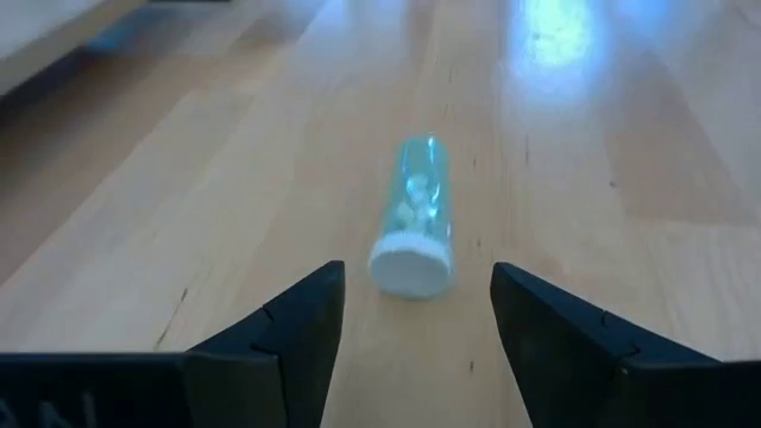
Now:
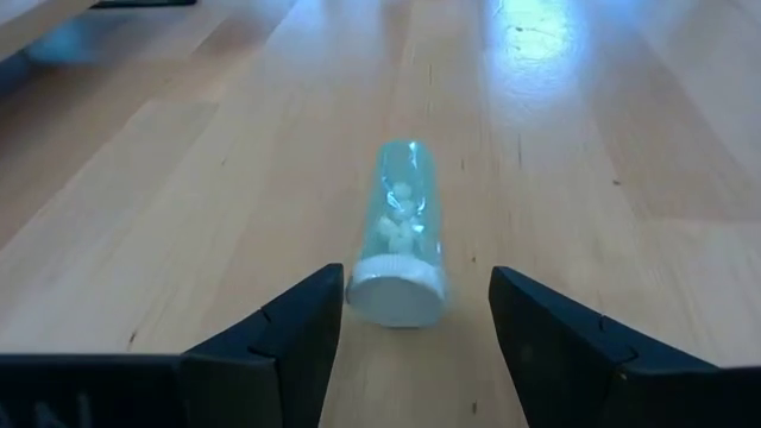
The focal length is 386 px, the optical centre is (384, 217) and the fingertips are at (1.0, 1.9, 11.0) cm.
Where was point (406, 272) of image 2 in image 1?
[420, 248]
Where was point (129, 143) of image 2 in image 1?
[172, 130]
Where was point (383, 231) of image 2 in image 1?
[400, 215]
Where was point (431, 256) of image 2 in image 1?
[441, 237]
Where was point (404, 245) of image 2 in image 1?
[419, 227]
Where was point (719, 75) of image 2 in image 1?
[722, 91]
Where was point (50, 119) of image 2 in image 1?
[101, 105]
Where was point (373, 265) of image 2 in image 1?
[391, 241]
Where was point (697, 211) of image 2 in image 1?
[684, 214]
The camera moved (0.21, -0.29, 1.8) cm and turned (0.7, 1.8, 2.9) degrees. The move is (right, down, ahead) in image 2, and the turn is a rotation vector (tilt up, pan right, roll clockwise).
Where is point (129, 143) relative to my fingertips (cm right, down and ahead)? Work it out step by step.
Match in image 1: (172, 130)
Lens distortion: small, but there's too little parallax to triangulate reliably
Depth by eye ≈ 19.1 cm
Right of the camera ≈ -12.8 cm
Down from the camera ≈ -3.7 cm
Offset = (right, down, depth) - fingertips = (-12.8, -3.7, 19.1) - (1.0, 1.9, 11.0) = (-13.8, -5.6, 8.1) cm
Would the fingertips close on that exact spot? no
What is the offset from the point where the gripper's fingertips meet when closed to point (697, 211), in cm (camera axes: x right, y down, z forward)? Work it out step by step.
Match in image 1: (684, 214)
Lens distortion: small
Corrected for the turn = (684, 214) rotated by (-0.7, -1.8, -2.9) degrees = (665, 204)
Parallax in x = 665 - 697 = -32 px
Pixels from centre = 665 - 384 = 281 px
Depth = (focal length * move right - pixels from centre * move ahead) / parallax = (386 * 0.21 - 281 * 1.8) / (-32) = (81.06 - 505.8) / (-32) = -424.74 / (-32) = 13.3 cm
Right of the camera = (x - centre x) * depth / focal length = (697 - 384) * 13.3 / 386 = 10.8 cm
Down from the camera = (y - centre y) * depth / focal length = (211 - 217) * 13.3 / 386 = -0.2 cm
Offset = (right, down, depth) - fingertips = (10.8, -0.2, 13.3) - (1.0, 1.9, 11.0) = (9.8, -2.1, 2.3) cm
Would the fingertips close on that exact spot? no
